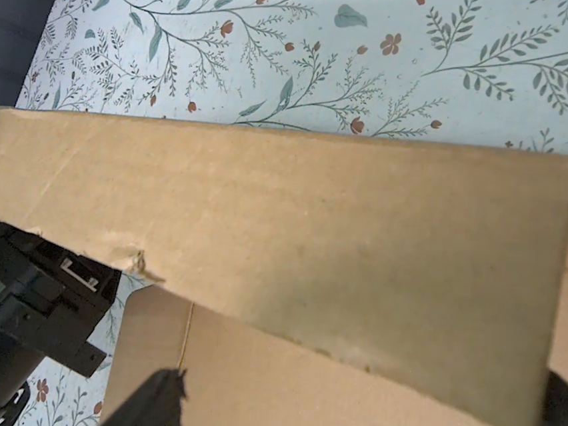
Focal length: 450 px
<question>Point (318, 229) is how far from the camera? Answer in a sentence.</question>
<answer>Point (318, 229) sits about 106 millimeters away.</answer>
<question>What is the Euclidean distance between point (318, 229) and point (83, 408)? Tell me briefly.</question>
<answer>Looks like 402 millimeters.</answer>
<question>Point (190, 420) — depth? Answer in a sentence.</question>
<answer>I'd say 353 millimeters.</answer>
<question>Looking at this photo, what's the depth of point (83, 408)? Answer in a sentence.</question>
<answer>I'd estimate 440 millimeters.</answer>
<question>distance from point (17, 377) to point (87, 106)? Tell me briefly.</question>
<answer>About 322 millimeters, straight-line.</answer>
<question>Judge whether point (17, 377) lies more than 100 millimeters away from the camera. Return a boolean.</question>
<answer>true</answer>
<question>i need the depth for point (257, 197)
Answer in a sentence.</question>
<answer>The depth is 119 millimeters.</answer>
